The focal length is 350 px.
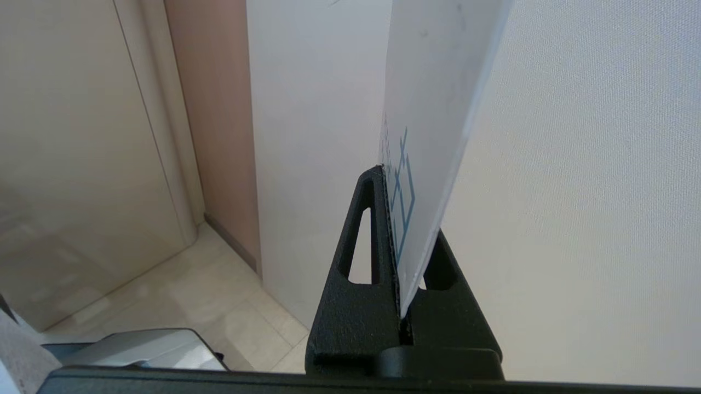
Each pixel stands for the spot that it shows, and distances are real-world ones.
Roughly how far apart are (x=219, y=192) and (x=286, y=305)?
0.36 metres

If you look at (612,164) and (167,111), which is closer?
(612,164)

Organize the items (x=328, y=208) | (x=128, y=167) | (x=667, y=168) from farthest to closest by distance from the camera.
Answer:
(x=128, y=167)
(x=328, y=208)
(x=667, y=168)

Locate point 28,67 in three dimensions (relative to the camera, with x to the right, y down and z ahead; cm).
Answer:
(-53.2, -22.0, 57.6)

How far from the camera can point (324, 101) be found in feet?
1.56

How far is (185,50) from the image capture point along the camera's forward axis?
75.1cm

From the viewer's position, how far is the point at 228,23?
601mm

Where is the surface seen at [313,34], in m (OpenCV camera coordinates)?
(-0.045, -0.203, 0.430)

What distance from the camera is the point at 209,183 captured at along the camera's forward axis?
1.01m

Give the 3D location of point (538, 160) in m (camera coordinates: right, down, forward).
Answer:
(0.172, -0.037, 0.319)

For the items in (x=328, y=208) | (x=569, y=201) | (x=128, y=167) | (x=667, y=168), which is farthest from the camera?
(x=128, y=167)

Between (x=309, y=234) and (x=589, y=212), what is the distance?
482 millimetres

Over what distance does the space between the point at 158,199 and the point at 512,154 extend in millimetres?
872

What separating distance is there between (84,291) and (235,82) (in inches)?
27.03

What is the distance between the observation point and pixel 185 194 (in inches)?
38.37

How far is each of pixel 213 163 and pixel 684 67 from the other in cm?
90.8

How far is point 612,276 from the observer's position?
325 mm

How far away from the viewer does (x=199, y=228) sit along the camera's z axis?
3.711 feet

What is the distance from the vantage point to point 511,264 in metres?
0.40

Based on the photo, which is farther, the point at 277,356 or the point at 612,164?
the point at 277,356

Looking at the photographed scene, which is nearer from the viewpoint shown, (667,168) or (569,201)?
(667,168)

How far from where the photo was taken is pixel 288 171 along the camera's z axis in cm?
62.5

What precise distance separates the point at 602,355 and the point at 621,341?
3.5cm
